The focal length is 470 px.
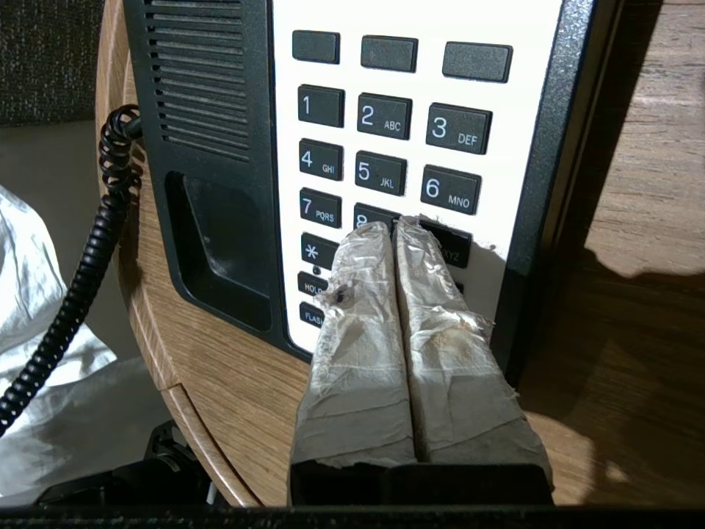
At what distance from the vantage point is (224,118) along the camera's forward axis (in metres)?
0.147

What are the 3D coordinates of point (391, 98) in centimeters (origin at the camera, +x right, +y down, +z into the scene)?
(0.9, -4.0, 11.3)

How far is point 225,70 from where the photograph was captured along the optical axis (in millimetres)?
139

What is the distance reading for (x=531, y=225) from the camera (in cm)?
10.6

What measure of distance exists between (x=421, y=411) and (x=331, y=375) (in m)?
0.017

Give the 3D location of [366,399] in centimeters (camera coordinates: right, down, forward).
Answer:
(0.2, 2.3, 8.0)

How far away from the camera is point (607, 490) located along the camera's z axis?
0.152m

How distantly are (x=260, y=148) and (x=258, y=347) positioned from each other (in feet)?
0.399

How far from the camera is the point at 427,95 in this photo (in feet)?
0.355

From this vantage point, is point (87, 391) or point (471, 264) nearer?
point (471, 264)

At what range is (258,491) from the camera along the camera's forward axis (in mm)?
267

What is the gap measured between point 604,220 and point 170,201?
15.3 centimetres

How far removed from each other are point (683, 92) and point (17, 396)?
0.348 m

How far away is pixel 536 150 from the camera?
3.92 inches

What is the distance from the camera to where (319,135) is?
0.129 meters

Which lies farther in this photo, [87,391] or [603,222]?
[87,391]

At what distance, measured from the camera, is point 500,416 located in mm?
79

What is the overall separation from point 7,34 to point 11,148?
11.1 cm

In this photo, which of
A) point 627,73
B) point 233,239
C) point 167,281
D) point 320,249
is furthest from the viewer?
point 167,281

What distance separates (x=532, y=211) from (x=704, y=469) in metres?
0.097

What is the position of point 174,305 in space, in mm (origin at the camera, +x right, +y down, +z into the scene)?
(-103, 23, 267)

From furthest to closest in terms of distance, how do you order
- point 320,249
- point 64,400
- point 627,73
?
1. point 64,400
2. point 320,249
3. point 627,73

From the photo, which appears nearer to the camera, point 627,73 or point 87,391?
point 627,73
